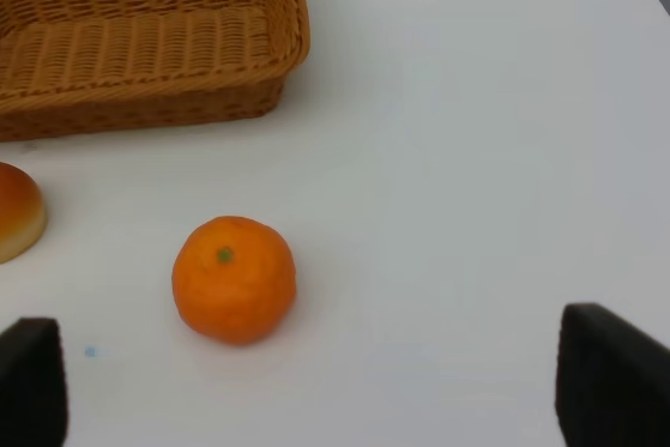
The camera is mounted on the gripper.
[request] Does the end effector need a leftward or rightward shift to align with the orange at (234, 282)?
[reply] left
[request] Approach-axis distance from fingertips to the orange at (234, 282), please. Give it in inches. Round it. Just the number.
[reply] 10
